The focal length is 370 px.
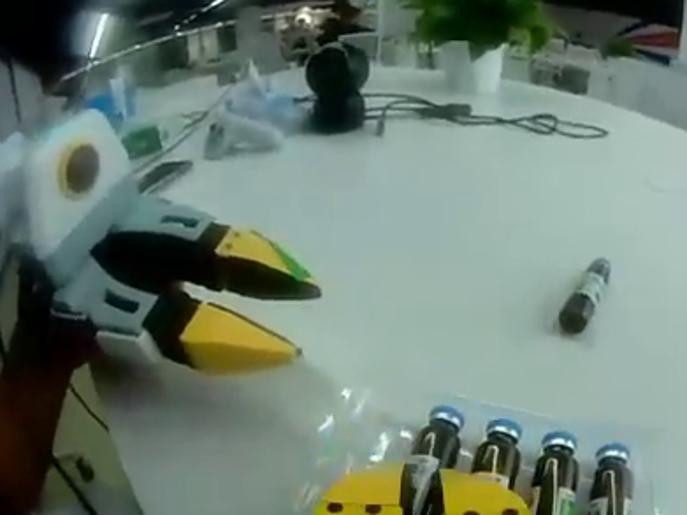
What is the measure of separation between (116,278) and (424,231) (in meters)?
0.218

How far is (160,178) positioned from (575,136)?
2.055 feet

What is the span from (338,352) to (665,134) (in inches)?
33.41

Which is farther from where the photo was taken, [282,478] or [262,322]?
[262,322]

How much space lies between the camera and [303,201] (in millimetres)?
355

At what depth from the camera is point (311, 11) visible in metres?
4.355

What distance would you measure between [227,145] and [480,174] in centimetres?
35.8

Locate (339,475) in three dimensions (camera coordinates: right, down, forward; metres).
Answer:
(-0.006, 0.090, 0.137)

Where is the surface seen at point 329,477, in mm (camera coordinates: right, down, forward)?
(-10, 91, 137)

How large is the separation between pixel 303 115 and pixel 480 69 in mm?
452

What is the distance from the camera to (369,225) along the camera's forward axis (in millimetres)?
300

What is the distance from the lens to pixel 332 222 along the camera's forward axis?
31.2 centimetres

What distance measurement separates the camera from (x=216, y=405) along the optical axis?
6.89 inches

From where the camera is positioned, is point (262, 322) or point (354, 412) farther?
point (262, 322)

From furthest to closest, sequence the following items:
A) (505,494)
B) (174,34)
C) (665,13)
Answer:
(174,34) → (665,13) → (505,494)

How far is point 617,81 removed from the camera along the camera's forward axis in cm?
115.4

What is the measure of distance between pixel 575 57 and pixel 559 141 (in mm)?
3268

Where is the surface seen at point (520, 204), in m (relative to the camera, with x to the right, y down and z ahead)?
(0.158, -0.051, 0.308)

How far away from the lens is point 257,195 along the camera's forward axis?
381mm

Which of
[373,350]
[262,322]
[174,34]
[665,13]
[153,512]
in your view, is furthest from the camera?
[174,34]

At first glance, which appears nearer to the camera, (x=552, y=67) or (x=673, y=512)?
(x=673, y=512)

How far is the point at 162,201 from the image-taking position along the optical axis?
0.205 m

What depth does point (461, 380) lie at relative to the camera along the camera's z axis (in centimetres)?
16.8
